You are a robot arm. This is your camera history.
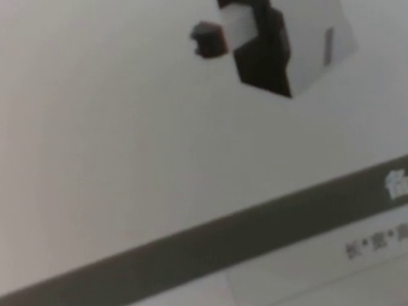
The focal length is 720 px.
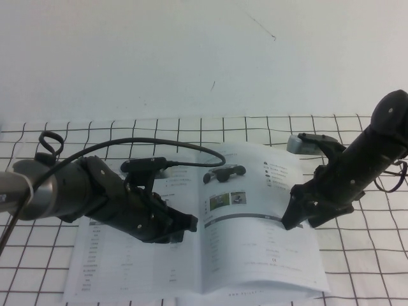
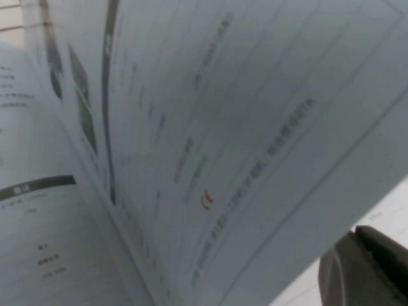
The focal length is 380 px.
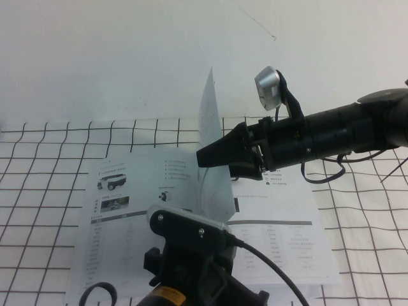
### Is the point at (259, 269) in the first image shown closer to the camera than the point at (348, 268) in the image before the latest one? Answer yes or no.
No

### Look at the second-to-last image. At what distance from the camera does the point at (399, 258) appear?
9.1 cm

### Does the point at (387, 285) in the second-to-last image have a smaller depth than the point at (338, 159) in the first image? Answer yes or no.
Yes

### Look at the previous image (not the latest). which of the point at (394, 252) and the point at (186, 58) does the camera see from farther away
The point at (186, 58)

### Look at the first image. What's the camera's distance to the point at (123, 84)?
10.7 cm

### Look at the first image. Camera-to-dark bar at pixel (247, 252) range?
11.0 cm

